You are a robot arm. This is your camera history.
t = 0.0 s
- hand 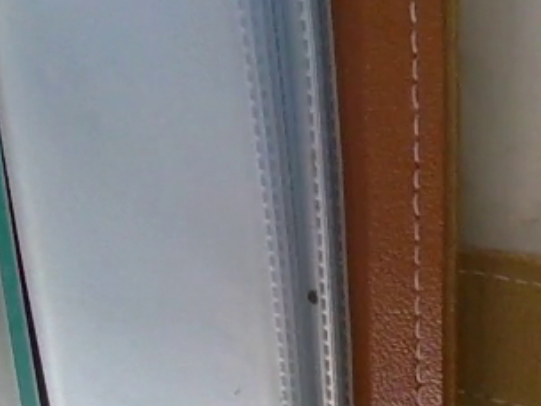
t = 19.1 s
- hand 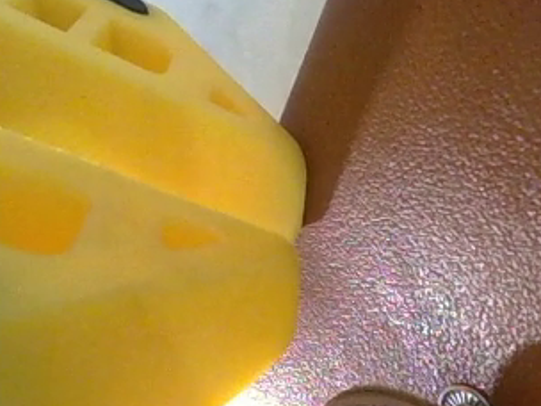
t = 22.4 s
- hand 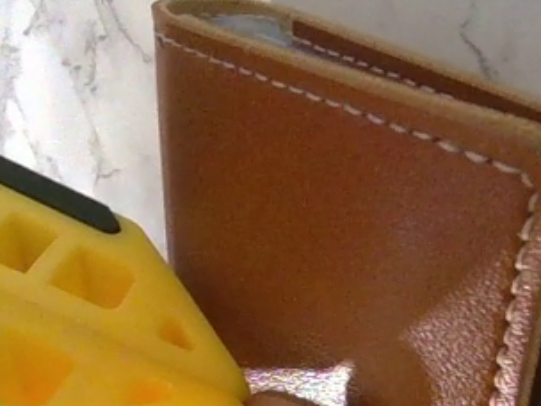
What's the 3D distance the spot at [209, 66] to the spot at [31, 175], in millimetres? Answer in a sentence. The distance of the spot at [209, 66] from the spot at [31, 175] is about 41 mm.
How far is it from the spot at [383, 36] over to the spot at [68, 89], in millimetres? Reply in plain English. Straight-line distance, the spot at [383, 36] to the spot at [68, 89]: 122 mm.
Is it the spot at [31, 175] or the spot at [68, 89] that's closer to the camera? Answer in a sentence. Comparing the spot at [31, 175] and the spot at [68, 89], the smaller distance from the camera belongs to the spot at [31, 175].
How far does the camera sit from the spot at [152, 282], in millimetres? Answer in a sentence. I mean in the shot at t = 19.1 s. The distance between the lens and the spot at [152, 282] is 62 mm.
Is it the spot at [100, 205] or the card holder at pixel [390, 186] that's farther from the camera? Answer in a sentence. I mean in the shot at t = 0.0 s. Between the spot at [100, 205] and the card holder at pixel [390, 186], the more distant from the lens is the spot at [100, 205].
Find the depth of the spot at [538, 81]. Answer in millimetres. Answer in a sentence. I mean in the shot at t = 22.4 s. The spot at [538, 81] appears at a camera distance of 75 mm.
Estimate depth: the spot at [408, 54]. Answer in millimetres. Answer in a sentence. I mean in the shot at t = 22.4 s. The distance from the camera to the spot at [408, 54] comes out to 85 mm.
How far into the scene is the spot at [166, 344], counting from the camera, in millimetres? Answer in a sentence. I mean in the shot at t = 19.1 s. The image puts the spot at [166, 344] at a depth of 63 mm.
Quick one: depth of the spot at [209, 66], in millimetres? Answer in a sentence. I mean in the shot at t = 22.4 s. The spot at [209, 66] appears at a camera distance of 91 mm.
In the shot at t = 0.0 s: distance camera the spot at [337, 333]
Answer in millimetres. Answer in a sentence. From where the picture was taken, the spot at [337, 333] is about 87 mm away.
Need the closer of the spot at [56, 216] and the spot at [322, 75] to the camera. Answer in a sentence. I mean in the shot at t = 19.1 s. When the spot at [56, 216] and the spot at [322, 75] are compared by distance to the camera, the closer is the spot at [56, 216].
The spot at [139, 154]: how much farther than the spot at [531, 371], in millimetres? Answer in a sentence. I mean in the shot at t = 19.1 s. From the viewpoint, the spot at [139, 154] is farther than the spot at [531, 371] by approximately 21 mm.
